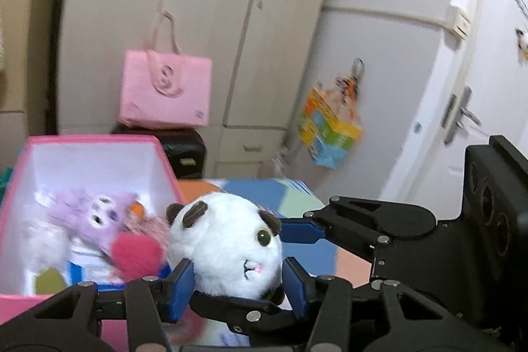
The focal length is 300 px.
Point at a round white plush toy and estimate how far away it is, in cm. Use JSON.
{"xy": [231, 241], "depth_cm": 15.6}
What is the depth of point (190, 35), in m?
1.004
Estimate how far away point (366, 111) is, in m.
0.985
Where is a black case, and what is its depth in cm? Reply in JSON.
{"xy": [185, 149], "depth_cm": 103.2}
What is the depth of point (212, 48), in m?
1.072
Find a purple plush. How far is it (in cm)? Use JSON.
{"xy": [96, 219], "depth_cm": 34.1}
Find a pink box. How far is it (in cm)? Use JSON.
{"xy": [103, 164], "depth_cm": 43.8}
